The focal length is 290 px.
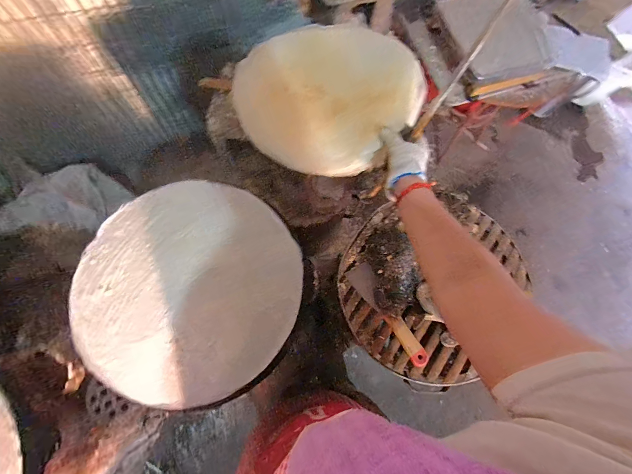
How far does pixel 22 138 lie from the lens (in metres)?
1.121

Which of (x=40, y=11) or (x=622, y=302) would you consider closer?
(x=40, y=11)

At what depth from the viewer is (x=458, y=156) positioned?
1672 mm

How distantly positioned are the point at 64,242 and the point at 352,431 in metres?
1.443

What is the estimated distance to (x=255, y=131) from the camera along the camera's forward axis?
604 millimetres

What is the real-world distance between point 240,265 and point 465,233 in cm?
35.4

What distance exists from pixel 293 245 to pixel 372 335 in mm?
248

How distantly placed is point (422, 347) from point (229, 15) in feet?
4.220

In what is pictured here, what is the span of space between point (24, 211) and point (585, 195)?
8.689 ft

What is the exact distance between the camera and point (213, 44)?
45.28 inches

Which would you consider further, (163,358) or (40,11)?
(40,11)

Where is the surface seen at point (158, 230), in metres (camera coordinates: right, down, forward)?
(-0.274, -0.012, 0.507)

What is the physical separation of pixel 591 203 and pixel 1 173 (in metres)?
2.762

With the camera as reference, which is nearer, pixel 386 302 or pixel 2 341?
pixel 386 302

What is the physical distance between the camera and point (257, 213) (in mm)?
521

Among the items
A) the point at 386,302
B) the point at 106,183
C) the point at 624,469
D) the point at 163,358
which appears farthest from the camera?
the point at 106,183

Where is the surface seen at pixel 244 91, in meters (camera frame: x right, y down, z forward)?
(-0.152, -0.310, 0.619)

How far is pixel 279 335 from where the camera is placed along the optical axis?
48.2 centimetres

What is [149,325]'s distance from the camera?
47.1 cm

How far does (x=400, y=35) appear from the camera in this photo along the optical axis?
1152 mm

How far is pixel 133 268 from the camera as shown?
496 mm

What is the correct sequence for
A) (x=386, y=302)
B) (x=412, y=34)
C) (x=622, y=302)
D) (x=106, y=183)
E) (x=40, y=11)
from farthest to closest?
(x=622, y=302) > (x=106, y=183) > (x=412, y=34) > (x=40, y=11) > (x=386, y=302)

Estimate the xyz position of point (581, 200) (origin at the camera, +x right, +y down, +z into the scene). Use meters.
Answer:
(1.434, -0.199, 1.569)
